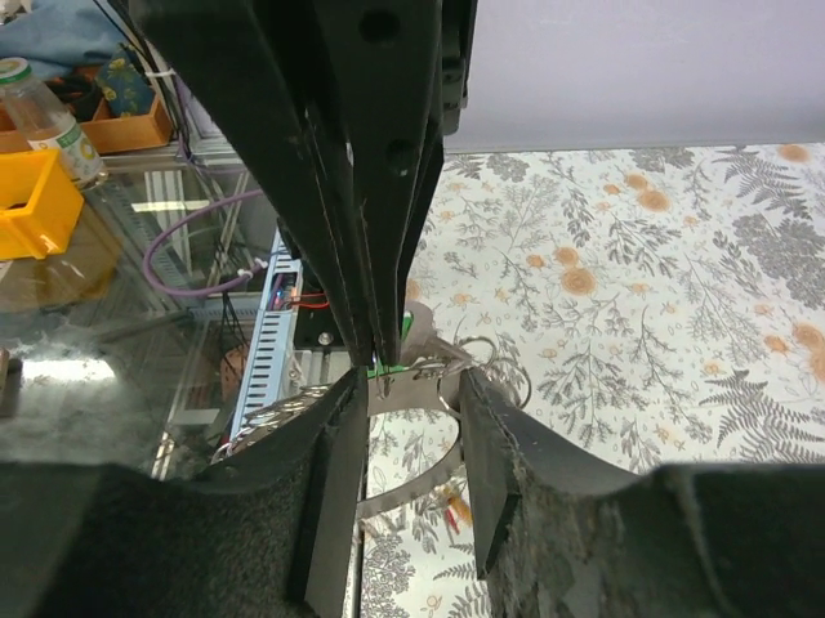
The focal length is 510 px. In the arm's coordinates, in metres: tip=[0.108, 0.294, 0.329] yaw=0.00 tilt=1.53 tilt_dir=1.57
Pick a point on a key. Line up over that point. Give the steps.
Key: at (422, 344)
Where the gripper would land: (436, 580)
Gap right in the picture ~ 0.002 m
Gap up in the picture ~ 0.029 m
Picture right, in the arm's axes = (cos(yaw), sin(yaw)) = (cos(0.00), sin(0.00)) = (1.000, 0.000)
Picture up, in the arm's axes = (-sin(yaw), cos(yaw)) = (0.000, 1.000)
Move = gap right * picture right + gap up * picture up = 0.002 * (1.000, 0.000) + 0.029 * (0.000, 1.000) = (0.002, 0.029) m
New position = tip + move = (0.108, 0.294) + (0.002, 0.029) = (0.110, 0.323) m
Distance to move = sqrt(0.002**2 + 0.029**2) = 0.029 m
Already lined up (within 0.02 m)? 0.029 >= 0.02, so no
